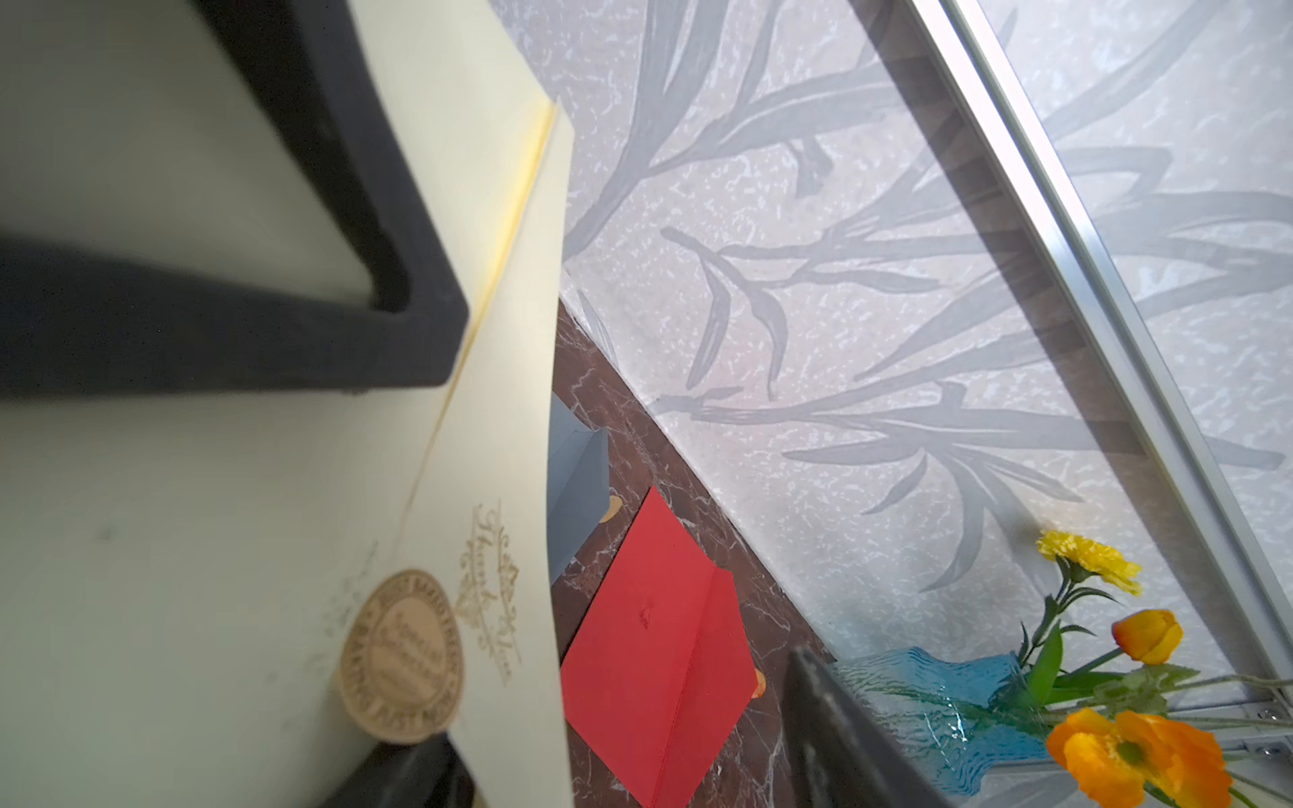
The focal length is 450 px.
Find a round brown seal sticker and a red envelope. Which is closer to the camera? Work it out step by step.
Round brown seal sticker: pixel (401, 654), depth ≈ 7.1 cm
Red envelope: pixel (657, 668), depth ≈ 37.1 cm
Depths: 7.1 < 37.1
Answer: round brown seal sticker
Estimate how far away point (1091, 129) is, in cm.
35.2
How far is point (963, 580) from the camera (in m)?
0.545
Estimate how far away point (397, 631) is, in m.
0.071
